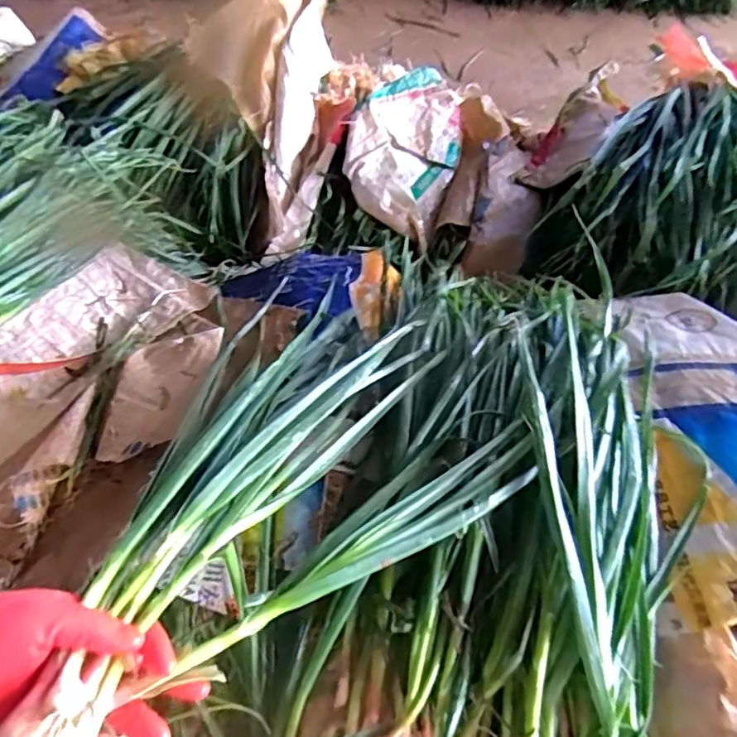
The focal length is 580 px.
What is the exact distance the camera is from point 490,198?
1052 millimetres

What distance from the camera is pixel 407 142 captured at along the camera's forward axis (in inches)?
44.58

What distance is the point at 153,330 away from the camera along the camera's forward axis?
2.497ft

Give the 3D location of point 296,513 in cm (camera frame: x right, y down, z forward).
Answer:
(-6.9, 13.8, 55.2)

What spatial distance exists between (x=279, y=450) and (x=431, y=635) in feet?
0.65

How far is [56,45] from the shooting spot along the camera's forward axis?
117.2cm

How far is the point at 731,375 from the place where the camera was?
26.25 inches

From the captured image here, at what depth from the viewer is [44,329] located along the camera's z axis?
748 millimetres

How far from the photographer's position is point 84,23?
1219 mm

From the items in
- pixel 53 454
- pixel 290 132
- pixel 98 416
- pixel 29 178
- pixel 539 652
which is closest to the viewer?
pixel 539 652

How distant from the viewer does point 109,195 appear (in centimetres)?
87.2

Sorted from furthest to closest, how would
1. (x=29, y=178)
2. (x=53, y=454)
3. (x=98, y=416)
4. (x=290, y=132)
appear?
(x=290, y=132) > (x=29, y=178) > (x=98, y=416) > (x=53, y=454)

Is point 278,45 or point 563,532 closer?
point 563,532

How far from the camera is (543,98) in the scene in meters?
2.57

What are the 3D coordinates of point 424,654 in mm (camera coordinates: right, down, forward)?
(45, 232, 467)

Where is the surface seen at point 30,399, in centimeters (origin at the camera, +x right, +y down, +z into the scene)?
(-40.8, 3.7, 69.6)

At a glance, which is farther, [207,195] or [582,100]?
[582,100]

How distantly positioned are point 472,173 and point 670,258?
1.321 feet

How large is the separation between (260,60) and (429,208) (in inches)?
16.29

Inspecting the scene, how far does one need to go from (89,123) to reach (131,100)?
0.09 meters

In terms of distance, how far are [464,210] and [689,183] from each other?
1.183ft

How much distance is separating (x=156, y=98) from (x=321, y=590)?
0.97 metres

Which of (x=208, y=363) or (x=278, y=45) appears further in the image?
(x=278, y=45)
